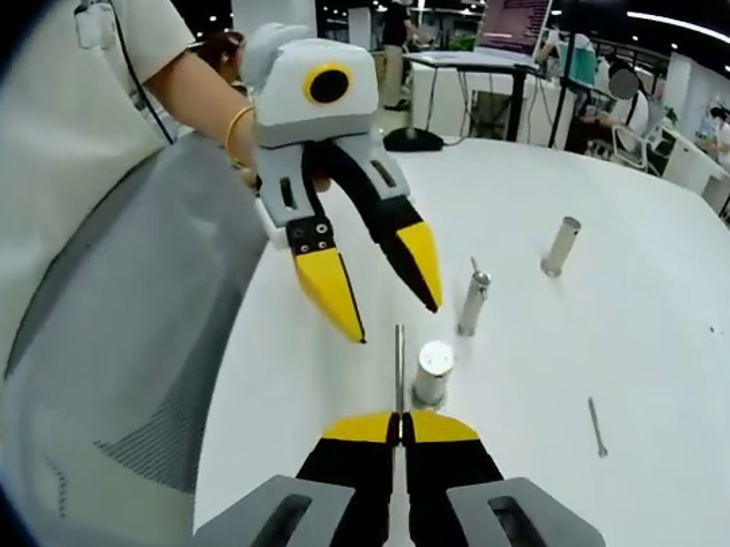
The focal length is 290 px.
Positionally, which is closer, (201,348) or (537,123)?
(201,348)

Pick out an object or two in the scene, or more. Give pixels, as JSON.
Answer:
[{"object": "cotter pin", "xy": [400, 356]}]

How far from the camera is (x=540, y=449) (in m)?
0.143

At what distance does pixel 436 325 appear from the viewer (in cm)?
22.6

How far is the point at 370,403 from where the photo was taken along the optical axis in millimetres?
187

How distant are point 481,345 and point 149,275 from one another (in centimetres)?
29.8

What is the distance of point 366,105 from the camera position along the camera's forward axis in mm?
156

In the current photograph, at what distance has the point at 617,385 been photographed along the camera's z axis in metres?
0.158

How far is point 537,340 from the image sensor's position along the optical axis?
203mm

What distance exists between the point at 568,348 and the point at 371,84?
0.819 feet

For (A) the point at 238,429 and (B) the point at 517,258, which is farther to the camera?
(B) the point at 517,258

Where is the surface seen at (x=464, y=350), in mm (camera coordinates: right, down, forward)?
(77, 60, 207)

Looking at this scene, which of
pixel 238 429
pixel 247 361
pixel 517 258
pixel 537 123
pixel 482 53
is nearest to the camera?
pixel 238 429

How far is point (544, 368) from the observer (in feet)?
0.607

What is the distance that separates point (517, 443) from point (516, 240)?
0.220 m

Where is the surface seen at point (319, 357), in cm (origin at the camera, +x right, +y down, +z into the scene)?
(-3.7, 6.5, 21.6)

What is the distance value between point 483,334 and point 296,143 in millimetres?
199

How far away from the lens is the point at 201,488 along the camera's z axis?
14.2cm
